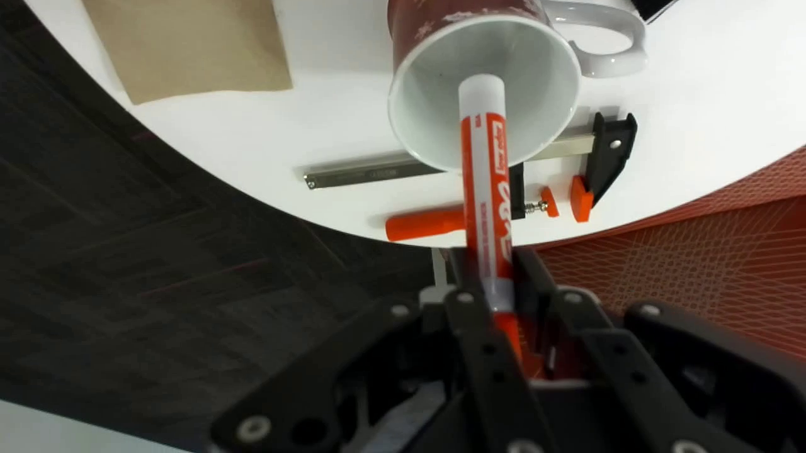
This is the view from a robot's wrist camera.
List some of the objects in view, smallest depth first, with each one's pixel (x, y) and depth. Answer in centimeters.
1. brown paper napkin: [157, 49]; 28.9 cm
2. red and white mug: [437, 44]; 29.5 cm
3. black object: [613, 140]; 34.6 cm
4. red mesh chair: [733, 256]; 89.5 cm

